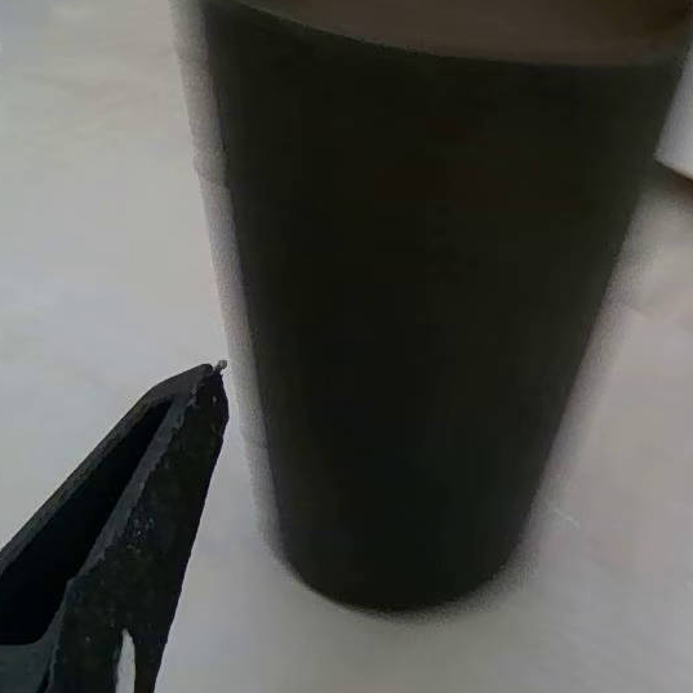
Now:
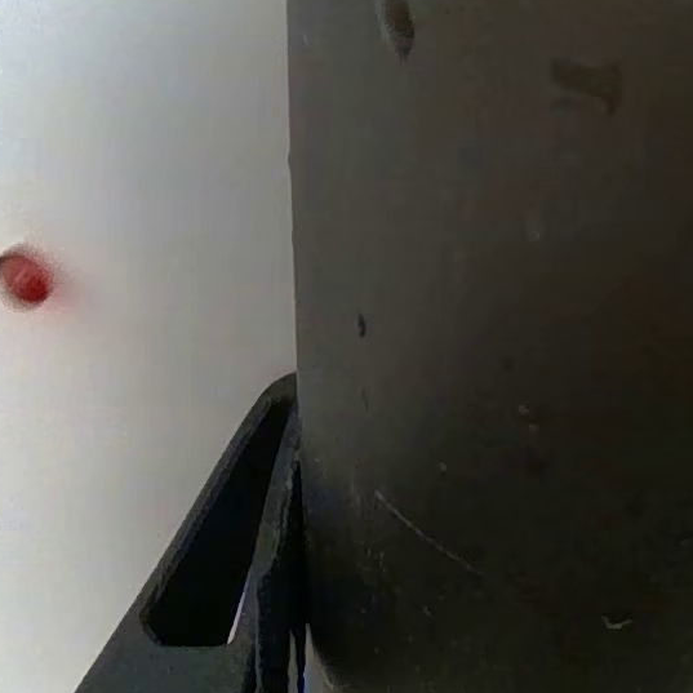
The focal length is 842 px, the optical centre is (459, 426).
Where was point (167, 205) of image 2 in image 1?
out of view
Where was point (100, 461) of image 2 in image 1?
out of view
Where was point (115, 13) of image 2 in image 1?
out of view
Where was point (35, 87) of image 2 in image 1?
out of view
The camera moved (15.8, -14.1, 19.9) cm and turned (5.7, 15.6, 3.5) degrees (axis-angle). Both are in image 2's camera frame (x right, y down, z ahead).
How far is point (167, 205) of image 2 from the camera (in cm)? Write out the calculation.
In image 1: out of view, so can't triangulate
Estimated depth ≈ 10.7 cm
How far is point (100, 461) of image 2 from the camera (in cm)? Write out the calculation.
In image 1: out of view, so can't triangulate
Estimated depth ≈ 12.1 cm
